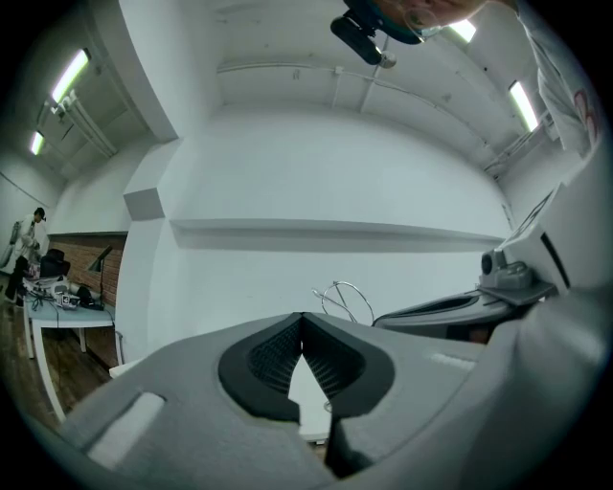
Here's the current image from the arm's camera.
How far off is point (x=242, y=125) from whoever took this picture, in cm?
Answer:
107.6 cm.
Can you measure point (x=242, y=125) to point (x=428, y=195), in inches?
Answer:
70.6 in.
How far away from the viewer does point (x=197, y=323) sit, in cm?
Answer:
70.6 cm.
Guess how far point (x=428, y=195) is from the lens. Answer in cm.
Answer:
99.1 cm.
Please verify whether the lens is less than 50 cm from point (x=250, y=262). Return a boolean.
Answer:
False
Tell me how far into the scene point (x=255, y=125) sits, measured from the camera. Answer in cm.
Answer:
108.1 cm.
